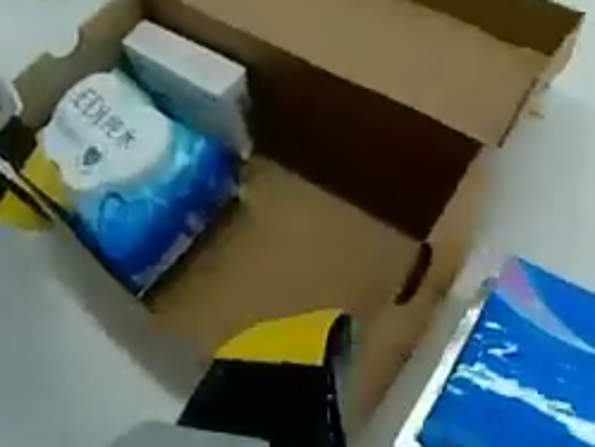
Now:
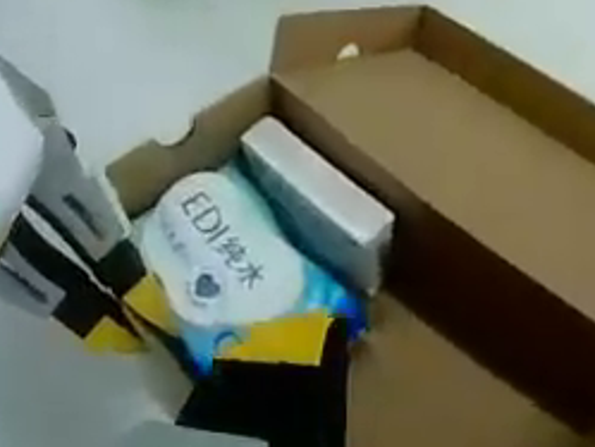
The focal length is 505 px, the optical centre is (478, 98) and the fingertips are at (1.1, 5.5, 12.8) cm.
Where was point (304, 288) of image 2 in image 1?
[171, 142]
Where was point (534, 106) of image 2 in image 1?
out of view
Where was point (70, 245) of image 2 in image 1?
out of view
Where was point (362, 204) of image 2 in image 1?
[221, 67]
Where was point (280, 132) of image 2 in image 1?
[154, 30]
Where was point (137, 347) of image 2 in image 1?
[40, 224]
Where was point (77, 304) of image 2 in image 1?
out of view
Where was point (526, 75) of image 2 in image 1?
out of view
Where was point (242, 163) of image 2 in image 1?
[126, 64]
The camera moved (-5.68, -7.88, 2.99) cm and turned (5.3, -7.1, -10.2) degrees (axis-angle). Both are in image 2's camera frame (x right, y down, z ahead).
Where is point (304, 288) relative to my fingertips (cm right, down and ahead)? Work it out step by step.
Same point in image 1: (171, 142)
Lens distortion: too large to triangulate
Estimated depth ≈ 23.6 cm
Right of the camera ≈ -9.0 cm
Down from the camera ≈ 9.8 cm
Offset = (right, down, depth) - fingertips = (-9.0, 9.8, 23.6) - (1.1, 5.5, 12.8) = (-10.1, 4.3, 10.8) cm
Between the fingers? no
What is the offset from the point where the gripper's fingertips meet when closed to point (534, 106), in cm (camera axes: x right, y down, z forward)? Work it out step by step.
Same point in image 1: out of view, so can't triangulate
Estimated depth ≈ 38.4 cm
Right of the camera = (x - centre x) · depth / focal length = (534 - 478) · 38.4 / 505 = 4.3 cm
Down from the camera = (y - centre y) · depth / focal length = (106 - 98) · 38.4 / 505 = 0.6 cm
Offset = (right, down, depth) - fingertips = (4.3, 0.6, 38.4) - (1.1, 5.5, 12.8) = (3.2, -4.9, 25.6) cm
Between the fingers? no
